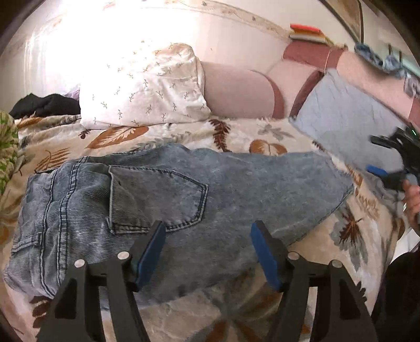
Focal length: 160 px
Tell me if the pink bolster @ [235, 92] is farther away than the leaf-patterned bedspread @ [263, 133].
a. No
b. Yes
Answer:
b.
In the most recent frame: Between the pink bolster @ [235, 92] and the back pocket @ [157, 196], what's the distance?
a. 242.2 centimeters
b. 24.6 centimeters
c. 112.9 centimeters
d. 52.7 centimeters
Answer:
d.
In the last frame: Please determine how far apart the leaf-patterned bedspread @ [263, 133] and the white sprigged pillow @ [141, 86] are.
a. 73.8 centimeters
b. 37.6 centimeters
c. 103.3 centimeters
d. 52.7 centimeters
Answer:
b.
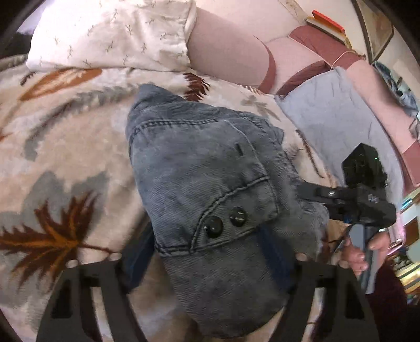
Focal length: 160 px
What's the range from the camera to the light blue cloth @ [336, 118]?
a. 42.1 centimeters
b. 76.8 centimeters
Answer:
a.
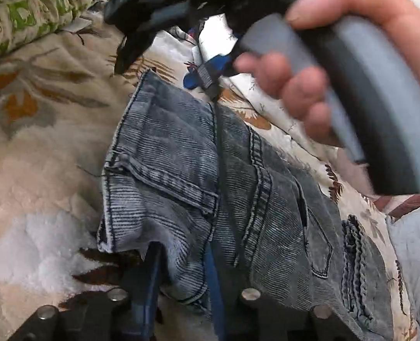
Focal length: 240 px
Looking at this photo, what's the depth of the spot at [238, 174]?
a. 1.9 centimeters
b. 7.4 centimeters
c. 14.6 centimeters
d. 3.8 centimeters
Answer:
c.
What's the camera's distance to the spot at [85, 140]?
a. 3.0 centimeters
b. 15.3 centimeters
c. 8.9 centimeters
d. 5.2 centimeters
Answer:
b.
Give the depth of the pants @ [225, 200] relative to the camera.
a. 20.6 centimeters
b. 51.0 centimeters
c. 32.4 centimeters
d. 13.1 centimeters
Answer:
d.
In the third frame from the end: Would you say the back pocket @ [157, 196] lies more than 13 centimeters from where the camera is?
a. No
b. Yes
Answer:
b.
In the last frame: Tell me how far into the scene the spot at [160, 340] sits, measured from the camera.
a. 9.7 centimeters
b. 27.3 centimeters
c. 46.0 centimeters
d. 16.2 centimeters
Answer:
a.
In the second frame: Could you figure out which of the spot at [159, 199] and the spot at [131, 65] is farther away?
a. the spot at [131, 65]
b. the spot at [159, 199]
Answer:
a.
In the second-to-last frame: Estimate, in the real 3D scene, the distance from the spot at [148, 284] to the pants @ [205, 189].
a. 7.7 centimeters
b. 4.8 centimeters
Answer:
a.
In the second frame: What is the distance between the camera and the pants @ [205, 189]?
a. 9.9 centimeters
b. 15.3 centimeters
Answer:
a.
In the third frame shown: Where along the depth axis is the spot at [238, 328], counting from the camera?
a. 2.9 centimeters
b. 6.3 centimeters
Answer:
b.
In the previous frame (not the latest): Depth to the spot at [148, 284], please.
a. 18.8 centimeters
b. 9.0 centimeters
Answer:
b.
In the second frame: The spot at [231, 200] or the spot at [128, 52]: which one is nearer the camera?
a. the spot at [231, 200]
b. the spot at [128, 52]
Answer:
a.
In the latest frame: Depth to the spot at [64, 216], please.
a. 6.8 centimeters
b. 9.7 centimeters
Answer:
b.
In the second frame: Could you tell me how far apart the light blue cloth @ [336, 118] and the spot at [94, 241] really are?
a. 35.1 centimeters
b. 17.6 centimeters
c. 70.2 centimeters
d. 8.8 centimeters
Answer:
c.
